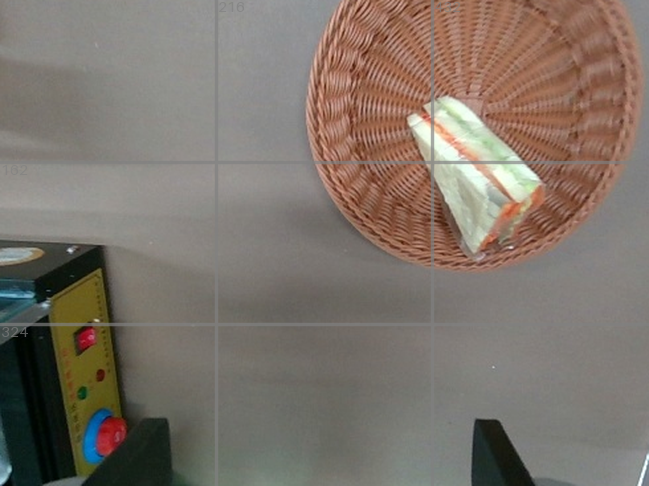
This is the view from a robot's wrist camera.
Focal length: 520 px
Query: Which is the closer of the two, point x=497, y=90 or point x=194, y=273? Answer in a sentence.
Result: The nearer to the camera, of point x=497, y=90 and point x=194, y=273, is point x=497, y=90.
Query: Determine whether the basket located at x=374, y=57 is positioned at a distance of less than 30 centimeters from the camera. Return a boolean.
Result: False
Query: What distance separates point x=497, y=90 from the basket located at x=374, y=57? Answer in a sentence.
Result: The segment joining point x=497, y=90 and the basket located at x=374, y=57 has a length of 12.2 centimeters.
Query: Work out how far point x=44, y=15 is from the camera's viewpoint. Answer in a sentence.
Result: Relative to the camera, point x=44, y=15 sits at a depth of 52.6 centimeters.
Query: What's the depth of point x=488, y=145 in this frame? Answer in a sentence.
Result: The range from the camera to point x=488, y=145 is 42.9 centimeters.
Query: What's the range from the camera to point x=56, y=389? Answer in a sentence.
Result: The range from the camera to point x=56, y=389 is 50.0 centimeters.
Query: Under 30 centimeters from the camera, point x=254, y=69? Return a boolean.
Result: False
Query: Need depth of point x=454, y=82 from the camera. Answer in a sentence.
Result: In this image, the depth of point x=454, y=82 is roughly 48.9 centimeters.
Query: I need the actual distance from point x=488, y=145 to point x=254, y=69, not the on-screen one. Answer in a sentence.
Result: A string stretched from point x=488, y=145 to point x=254, y=69 would measure 23.9 centimeters.
